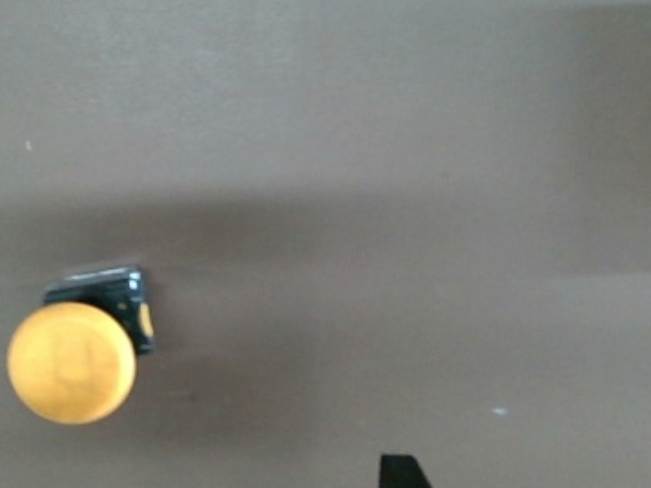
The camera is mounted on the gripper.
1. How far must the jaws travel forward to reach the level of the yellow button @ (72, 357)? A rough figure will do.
about 0.05 metres
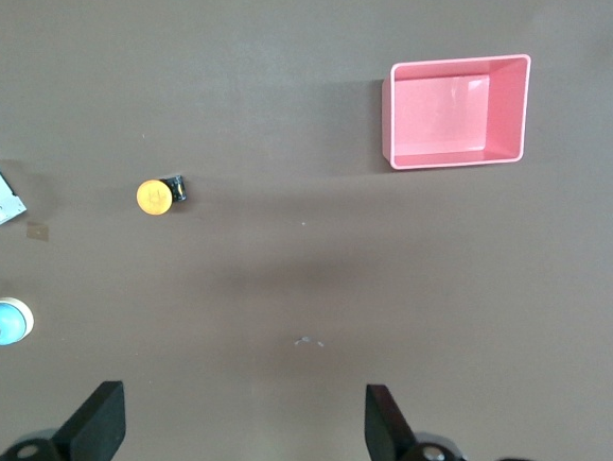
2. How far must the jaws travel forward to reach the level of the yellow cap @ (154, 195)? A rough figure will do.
about 0.30 metres
